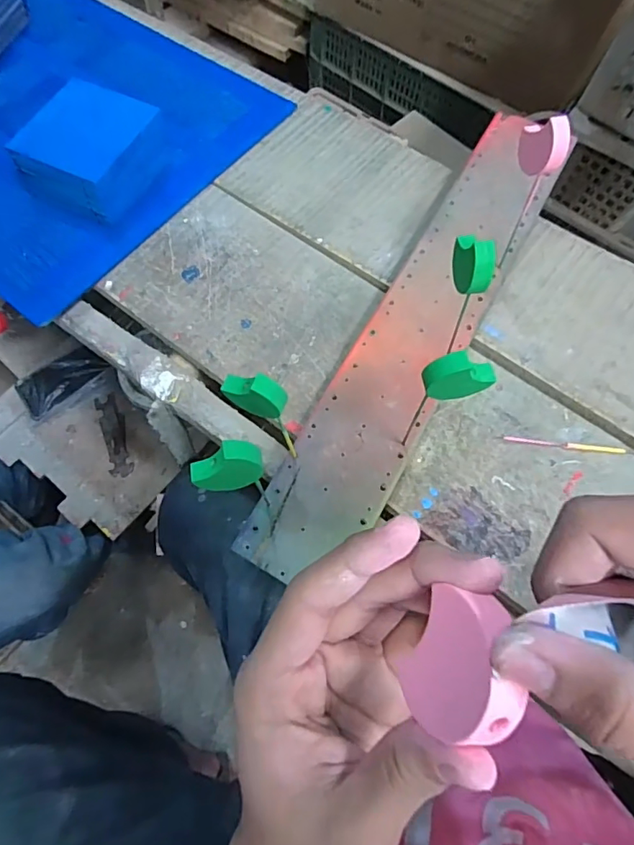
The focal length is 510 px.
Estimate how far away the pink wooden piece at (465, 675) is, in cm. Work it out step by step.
Opposite edges: (452, 585), (452, 746)
Actual size ≈ 4.5 cm
Size in the image = 746 − 585 = 161 px
Depth = focal length × actual size / size in the image = 510 × 4.5 / 161 = 14.3 cm
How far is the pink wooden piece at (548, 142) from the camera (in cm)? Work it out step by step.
Opposite edges: (547, 117), (547, 176)
Actual size ≈ 4.3 cm
Size in the image = 176 − 117 = 59 px
Depth = focal length × actual size / size in the image = 510 × 4.3 / 59 = 37.2 cm
